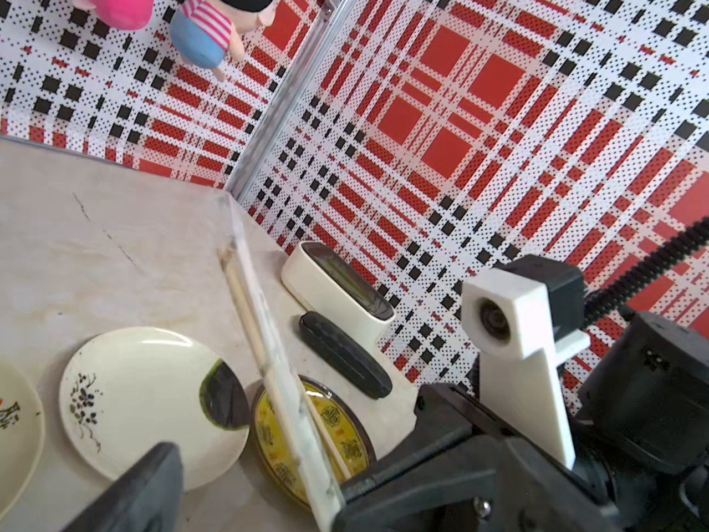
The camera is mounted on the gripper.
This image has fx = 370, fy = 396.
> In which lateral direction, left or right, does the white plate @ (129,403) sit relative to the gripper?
left
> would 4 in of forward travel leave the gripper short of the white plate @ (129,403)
yes
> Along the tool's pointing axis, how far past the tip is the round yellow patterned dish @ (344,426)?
0.233 m
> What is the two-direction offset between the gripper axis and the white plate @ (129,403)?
0.166 m to the left, then 0.150 m down
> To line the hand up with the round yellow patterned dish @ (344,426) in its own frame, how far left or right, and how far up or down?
0.009 m to the right, then 0.274 m down
